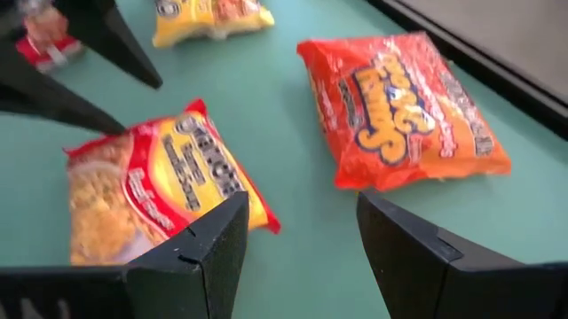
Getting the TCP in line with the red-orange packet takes 6.9 centimetres to the right and 2.0 centimetres up.
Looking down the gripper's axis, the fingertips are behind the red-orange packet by 10.4 centimetres.
